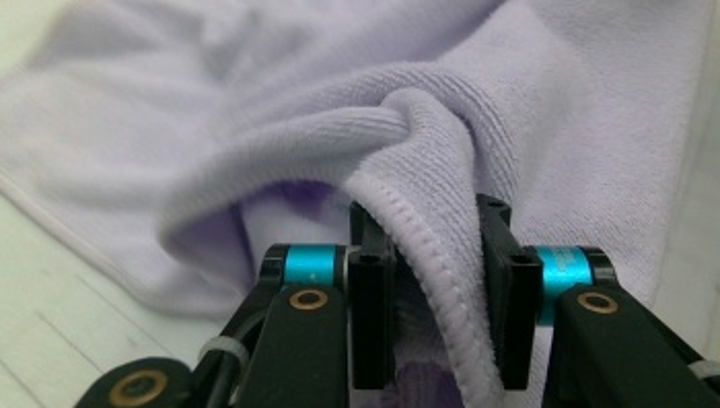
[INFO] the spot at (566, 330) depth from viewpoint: 6.8 cm
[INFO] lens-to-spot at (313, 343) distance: 6.1 cm
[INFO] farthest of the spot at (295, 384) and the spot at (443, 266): The spot at (443, 266)
